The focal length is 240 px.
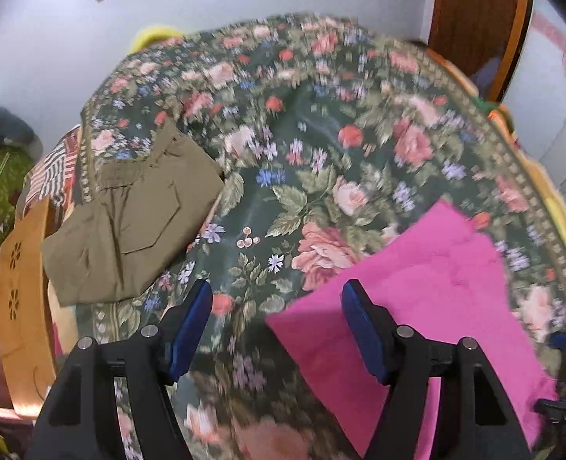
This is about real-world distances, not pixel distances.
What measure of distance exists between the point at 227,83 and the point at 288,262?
0.35 meters

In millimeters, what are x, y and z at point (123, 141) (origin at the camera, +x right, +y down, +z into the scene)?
(-283, -157, 336)

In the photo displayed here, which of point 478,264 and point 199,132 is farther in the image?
point 199,132

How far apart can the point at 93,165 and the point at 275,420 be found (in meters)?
0.45

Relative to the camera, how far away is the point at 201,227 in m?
0.21

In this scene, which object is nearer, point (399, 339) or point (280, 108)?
point (399, 339)

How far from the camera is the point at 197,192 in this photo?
0.783 feet

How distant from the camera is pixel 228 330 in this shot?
160 mm

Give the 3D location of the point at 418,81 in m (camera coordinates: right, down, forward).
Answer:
(0.213, -0.229, 0.275)

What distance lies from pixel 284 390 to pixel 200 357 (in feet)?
0.22

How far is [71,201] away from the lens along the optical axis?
30.7 cm

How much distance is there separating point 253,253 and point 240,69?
352mm

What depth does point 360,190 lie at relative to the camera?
200mm

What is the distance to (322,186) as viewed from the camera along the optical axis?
195 millimetres

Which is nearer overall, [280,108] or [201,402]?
[201,402]

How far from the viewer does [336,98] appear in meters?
0.24

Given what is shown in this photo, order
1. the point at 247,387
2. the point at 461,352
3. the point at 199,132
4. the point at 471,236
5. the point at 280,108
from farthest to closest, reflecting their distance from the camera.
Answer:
the point at 199,132 > the point at 280,108 > the point at 471,236 > the point at 247,387 > the point at 461,352

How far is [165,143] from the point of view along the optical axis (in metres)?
0.29

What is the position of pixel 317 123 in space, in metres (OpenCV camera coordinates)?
(0.035, -0.107, 0.223)

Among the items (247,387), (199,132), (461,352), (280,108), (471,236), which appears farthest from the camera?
(199,132)

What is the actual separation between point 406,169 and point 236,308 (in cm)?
20.0

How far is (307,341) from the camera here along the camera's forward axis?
136mm

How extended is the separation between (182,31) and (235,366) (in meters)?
1.35
